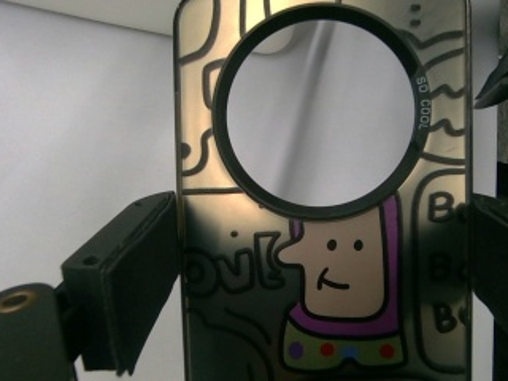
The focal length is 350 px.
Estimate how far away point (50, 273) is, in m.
0.18
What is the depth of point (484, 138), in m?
0.22
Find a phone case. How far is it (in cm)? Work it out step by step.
Location: (326, 289)
Edges: (178, 190), (469, 190)
Span in pixels = 469 - 178 = 291 px
True span ≈ 7.2 cm
Distance from the camera = focal length * true span / span in pixels = 350 * 7.2 / 291 = 8.7 cm
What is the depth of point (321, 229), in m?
0.08
